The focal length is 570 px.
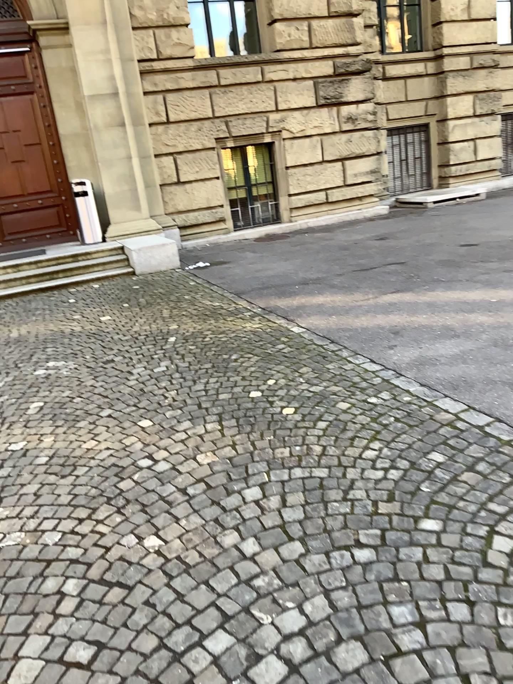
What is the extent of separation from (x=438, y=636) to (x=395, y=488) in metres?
0.78

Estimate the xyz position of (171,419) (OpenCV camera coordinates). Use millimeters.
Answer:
(-508, 512, 3418)

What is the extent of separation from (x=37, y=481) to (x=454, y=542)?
204 centimetres

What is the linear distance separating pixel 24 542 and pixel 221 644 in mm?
1102

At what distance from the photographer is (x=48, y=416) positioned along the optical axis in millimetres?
3721

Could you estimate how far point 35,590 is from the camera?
217 cm

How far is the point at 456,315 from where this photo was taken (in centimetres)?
461

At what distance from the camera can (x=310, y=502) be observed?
2471 millimetres

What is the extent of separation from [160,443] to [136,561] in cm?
95

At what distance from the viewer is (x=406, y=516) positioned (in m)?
2.30

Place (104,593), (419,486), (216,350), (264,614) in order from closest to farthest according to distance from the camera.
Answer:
(264,614) → (104,593) → (419,486) → (216,350)

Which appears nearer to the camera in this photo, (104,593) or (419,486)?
(104,593)

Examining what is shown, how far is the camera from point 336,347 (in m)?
4.25

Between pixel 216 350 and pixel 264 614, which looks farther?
pixel 216 350

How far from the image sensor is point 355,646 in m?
1.75

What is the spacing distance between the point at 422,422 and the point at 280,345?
1628 mm

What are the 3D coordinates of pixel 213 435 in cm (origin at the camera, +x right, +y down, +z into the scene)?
(-23, 56, 316)

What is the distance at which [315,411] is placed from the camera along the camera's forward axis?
129 inches

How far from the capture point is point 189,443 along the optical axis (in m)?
3.11

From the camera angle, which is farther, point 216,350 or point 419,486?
point 216,350

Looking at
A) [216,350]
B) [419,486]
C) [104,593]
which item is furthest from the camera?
[216,350]

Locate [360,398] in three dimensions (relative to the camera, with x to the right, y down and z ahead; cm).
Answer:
(63, 38, 339)

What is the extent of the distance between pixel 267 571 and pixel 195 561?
30cm
